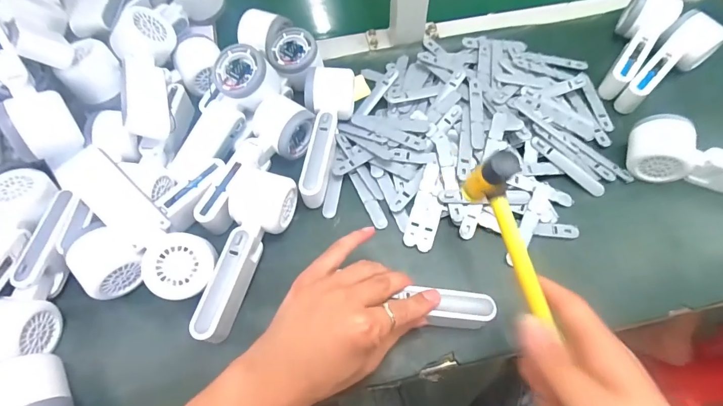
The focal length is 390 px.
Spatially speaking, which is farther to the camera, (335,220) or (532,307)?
(335,220)

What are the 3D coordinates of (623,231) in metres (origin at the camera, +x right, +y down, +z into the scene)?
(0.278, 0.030, 0.419)

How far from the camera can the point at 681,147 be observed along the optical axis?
413mm

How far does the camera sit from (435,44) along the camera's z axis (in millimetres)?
526

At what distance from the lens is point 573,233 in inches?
16.17

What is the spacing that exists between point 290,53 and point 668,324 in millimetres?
971

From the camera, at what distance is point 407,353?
361 millimetres

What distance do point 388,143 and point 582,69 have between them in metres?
0.291

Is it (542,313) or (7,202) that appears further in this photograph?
(7,202)

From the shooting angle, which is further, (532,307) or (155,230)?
(155,230)

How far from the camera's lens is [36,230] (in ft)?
1.219

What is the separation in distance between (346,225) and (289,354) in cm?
16.6

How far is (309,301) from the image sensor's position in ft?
0.961

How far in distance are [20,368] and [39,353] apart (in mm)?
17

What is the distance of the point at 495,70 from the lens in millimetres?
488

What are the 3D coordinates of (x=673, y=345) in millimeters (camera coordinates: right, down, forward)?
(692, 316, 874)

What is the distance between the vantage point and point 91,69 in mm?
408

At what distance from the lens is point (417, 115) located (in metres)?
0.452

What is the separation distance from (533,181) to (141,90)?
419 millimetres

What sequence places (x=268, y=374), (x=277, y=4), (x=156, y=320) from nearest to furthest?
(x=268, y=374) → (x=156, y=320) → (x=277, y=4)

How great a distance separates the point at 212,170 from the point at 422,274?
244 millimetres

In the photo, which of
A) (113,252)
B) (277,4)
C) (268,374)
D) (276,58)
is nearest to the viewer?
(268,374)

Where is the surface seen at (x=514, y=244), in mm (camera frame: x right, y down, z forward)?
(117, 31, 300)
